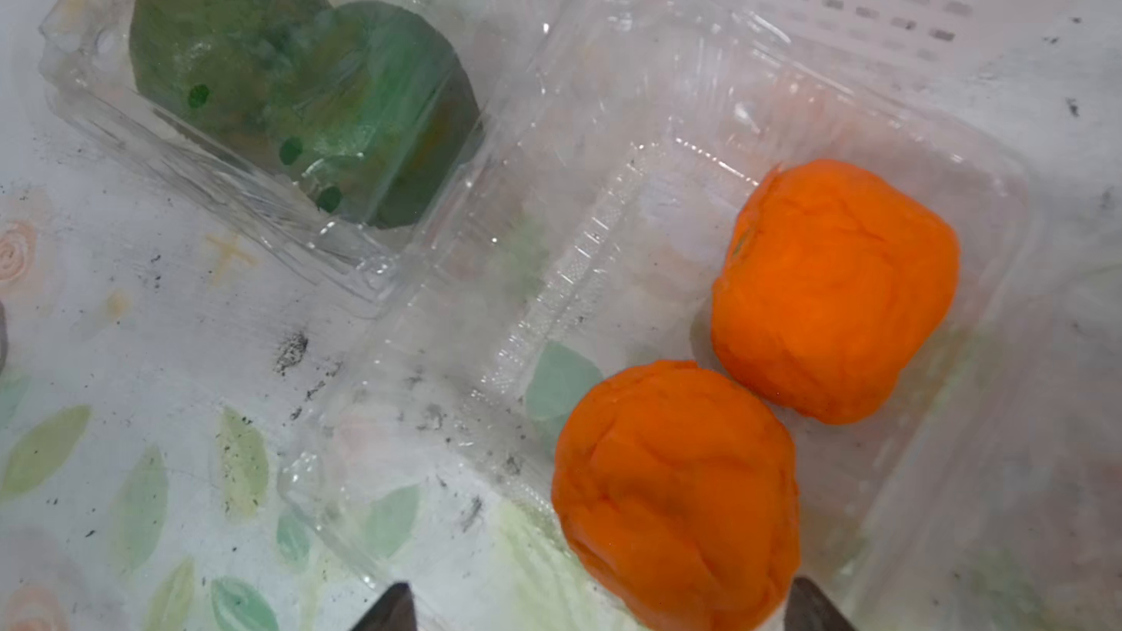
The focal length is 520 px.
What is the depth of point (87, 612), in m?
0.21
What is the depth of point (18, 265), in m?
0.26
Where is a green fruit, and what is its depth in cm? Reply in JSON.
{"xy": [217, 4], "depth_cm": 17.0}
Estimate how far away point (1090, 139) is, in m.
0.17
